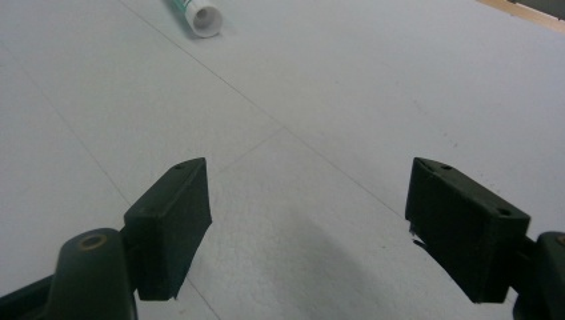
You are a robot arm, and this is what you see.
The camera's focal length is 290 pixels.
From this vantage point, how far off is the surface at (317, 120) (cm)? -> It's 18.4 centimeters away.
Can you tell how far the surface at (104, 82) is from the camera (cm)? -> Somewhere near 18.9 centimeters.
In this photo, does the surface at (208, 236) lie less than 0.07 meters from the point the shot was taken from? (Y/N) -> N
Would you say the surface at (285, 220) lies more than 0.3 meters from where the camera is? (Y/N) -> N
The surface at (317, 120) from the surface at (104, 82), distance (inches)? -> Estimated: 5.6 inches.
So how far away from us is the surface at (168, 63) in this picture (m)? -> Close to 0.205 meters.
